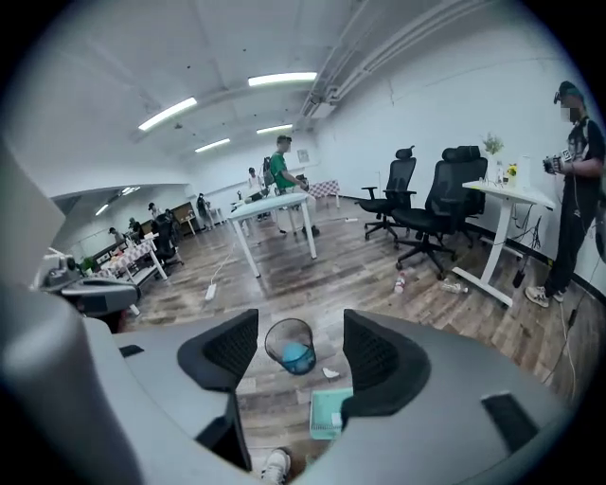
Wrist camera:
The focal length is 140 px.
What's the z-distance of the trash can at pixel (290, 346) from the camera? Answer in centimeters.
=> 71.9 centimeters
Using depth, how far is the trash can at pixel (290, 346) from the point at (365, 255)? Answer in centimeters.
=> 118.7 centimeters
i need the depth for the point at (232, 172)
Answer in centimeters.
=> 506.6 centimeters
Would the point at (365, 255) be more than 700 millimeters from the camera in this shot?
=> yep
